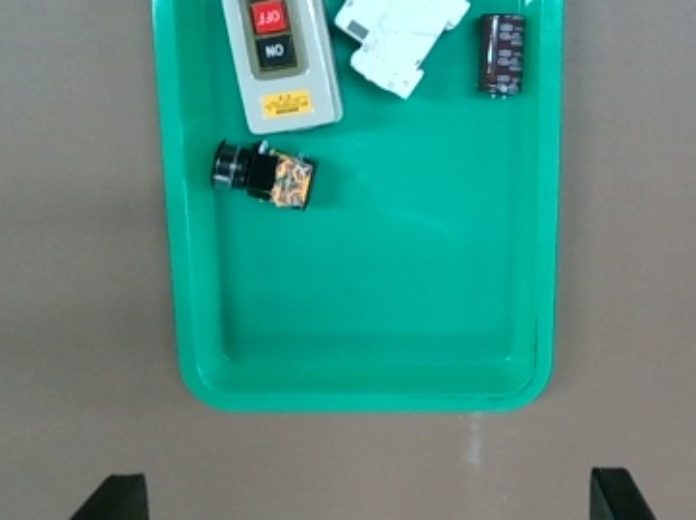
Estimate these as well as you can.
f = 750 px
**Question:** How much space is there between your fingertips and the green tray located at (403, 295)? (in mm) Tell me briefly.
**Answer:** Something like 382 millimetres.

